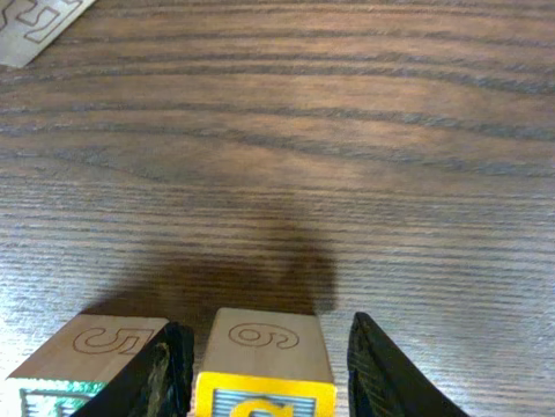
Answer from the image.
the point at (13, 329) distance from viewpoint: 0.111 m
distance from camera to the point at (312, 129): 0.102 m
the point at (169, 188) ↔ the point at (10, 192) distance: 0.047 m
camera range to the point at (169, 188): 0.104 m
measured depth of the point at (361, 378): 0.069 m
